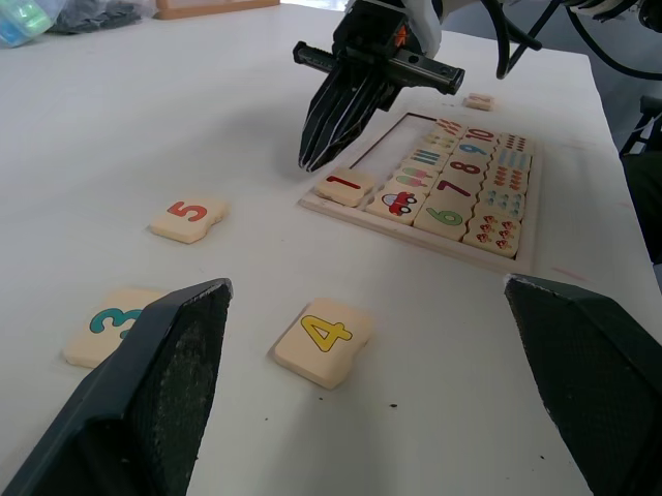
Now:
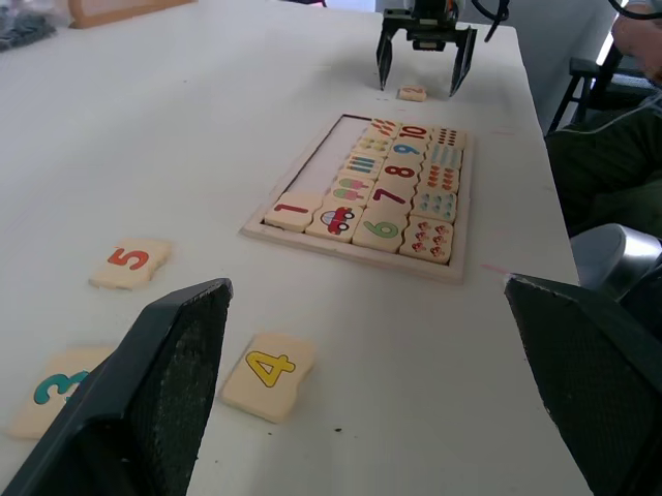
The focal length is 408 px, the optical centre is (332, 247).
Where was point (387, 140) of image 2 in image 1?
[453, 138]
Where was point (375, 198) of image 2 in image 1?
[439, 188]
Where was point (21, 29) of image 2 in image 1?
[111, 13]
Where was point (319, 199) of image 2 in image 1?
[381, 183]
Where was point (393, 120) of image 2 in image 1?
[459, 122]
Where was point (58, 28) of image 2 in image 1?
[143, 17]
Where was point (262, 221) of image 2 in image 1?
[321, 195]
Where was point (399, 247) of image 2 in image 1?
[463, 236]
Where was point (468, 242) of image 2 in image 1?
[535, 241]
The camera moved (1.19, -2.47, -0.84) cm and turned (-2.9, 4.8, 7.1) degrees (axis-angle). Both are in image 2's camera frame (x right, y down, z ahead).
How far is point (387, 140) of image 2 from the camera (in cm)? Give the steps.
In image 1: (453, 138)
Lens distortion: small
With the camera's turn undone = (453, 138) rotated by (2.9, -4.8, -7.1) degrees = (403, 106)
Disparity in y = 106 - 140 = -34 px
Pixels from centre = 106 - 247 = -141 px
Depth = (focal length * move down - pixels from centre * move ahead) / disparity = (408 * (-2.47) - (-141) * (-0.84)) / (-34) = (-1007.76 - 118.44) / (-34) = -1126.2 / (-34) = 33.1 cm
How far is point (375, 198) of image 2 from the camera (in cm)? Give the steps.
In image 1: (439, 188)
Lens distortion: small
With the camera's turn undone = (439, 188) rotated by (2.9, -4.8, -7.1) degrees = (395, 157)
Disparity in y = 157 - 198 = -41 px
Pixels from centre = 157 - 247 = -90 px
Depth = (focal length * move down - pixels from centre * move ahead) / disparity = (408 * (-2.47) - (-90) * (-0.84)) / (-41) = (-1007.76 - 75.6) / (-41) = -1083.36 / (-41) = 26.4 cm
